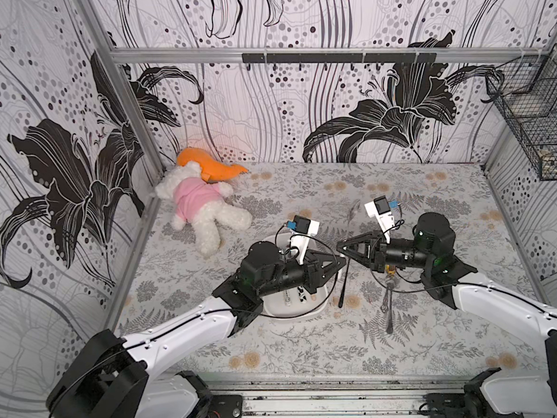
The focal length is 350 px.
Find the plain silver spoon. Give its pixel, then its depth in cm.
(391, 282), 94.9 cm
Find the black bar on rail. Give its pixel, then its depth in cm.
(255, 58), 93.7 cm
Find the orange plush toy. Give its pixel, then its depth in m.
(213, 171), 1.160 m
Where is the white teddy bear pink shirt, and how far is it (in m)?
(200, 202), 1.030 m
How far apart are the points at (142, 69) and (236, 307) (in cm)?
75.9
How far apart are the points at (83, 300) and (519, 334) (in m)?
0.94
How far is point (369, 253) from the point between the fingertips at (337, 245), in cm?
7.5
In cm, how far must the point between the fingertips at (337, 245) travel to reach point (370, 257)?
7.8
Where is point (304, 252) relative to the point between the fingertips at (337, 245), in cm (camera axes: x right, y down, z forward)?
-7.1, 0.5, -5.7
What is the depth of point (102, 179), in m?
0.94
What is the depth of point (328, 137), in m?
1.19
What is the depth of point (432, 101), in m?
1.09
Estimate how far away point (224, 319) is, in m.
0.57
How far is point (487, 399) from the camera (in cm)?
63.6
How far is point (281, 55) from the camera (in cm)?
92.6
